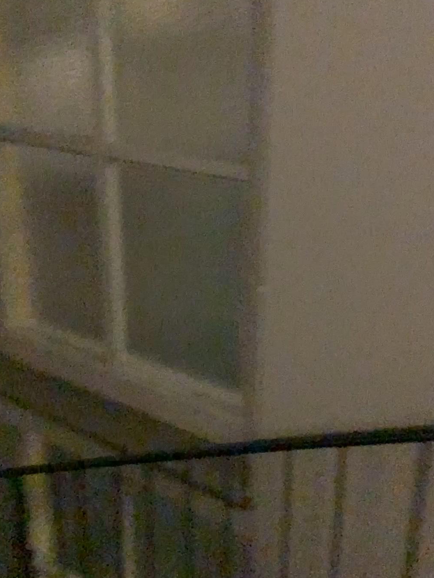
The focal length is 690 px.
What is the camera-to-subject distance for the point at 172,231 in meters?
2.33

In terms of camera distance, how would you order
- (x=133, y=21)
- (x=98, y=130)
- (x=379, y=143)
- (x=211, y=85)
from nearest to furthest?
(x=379, y=143) → (x=211, y=85) → (x=133, y=21) → (x=98, y=130)

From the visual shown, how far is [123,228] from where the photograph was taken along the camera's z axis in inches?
96.3

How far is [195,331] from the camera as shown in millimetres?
2416

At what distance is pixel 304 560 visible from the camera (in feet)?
6.84

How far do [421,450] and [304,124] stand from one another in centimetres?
85

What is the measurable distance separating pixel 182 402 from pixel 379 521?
2.94ft

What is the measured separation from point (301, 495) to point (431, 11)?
135 cm

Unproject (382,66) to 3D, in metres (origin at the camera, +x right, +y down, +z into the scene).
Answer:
(0.36, -0.49, 1.47)

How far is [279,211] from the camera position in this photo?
176 cm

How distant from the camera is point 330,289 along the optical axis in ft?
5.70

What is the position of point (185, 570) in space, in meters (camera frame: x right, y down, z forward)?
(-0.12, 1.08, 2.74)

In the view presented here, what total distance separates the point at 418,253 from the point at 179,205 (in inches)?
37.0

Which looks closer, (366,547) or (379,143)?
(379,143)

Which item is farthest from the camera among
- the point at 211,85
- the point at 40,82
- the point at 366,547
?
the point at 40,82

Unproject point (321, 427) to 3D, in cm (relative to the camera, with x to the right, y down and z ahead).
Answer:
(28, 38, 189)

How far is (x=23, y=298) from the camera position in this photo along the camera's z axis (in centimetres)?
294

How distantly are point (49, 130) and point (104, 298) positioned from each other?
2.15 feet

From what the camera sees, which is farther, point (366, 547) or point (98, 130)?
point (98, 130)

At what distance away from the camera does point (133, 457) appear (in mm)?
2431

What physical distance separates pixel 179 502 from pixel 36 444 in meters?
0.74

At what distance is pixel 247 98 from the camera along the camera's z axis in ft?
6.46

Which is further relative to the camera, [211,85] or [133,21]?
[133,21]
